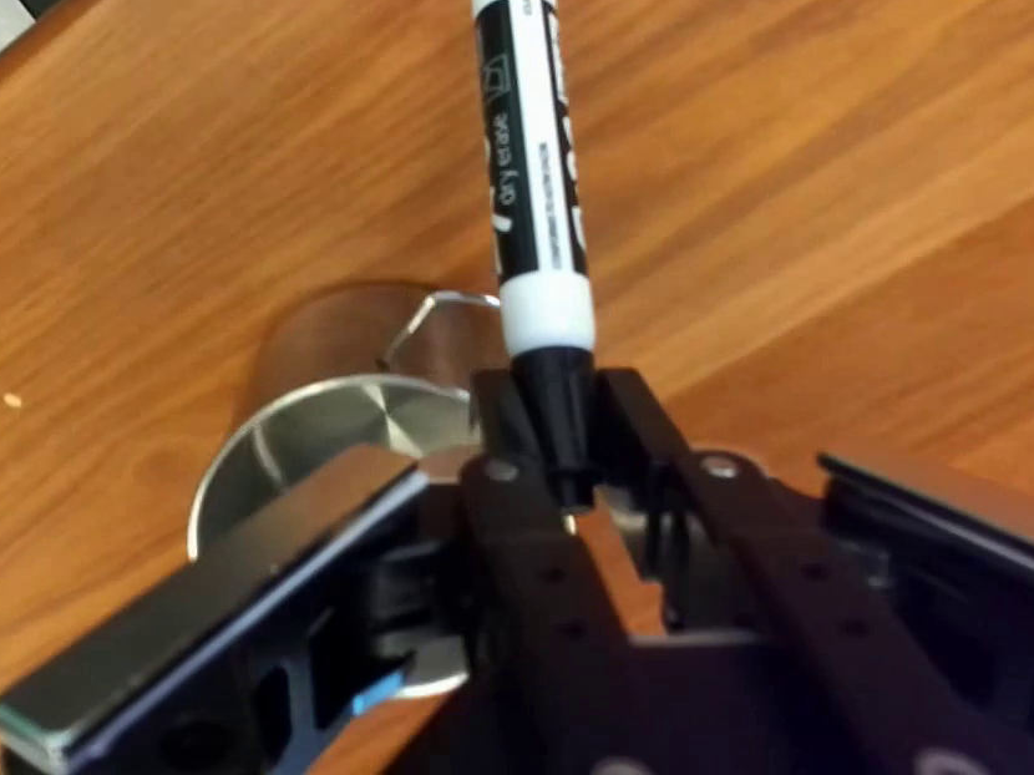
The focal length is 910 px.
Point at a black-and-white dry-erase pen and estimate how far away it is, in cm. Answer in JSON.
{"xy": [545, 293], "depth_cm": 16.3}
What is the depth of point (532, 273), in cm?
16.4
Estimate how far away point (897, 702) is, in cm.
7.9
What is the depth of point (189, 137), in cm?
26.0
